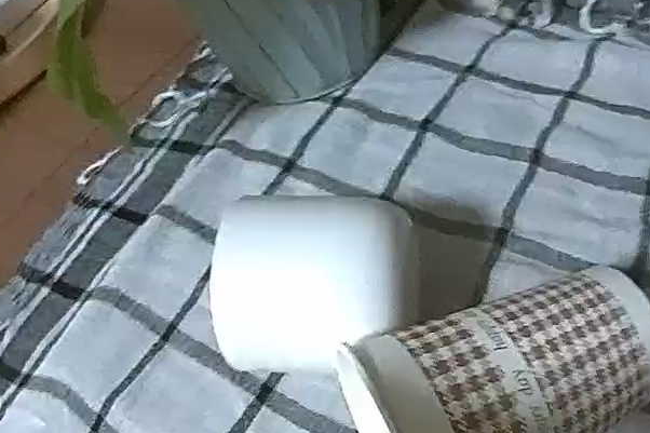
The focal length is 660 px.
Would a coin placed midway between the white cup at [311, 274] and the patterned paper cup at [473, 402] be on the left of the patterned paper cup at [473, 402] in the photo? yes
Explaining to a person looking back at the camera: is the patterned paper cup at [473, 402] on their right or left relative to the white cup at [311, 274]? left
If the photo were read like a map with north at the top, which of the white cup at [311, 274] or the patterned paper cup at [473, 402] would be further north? the white cup
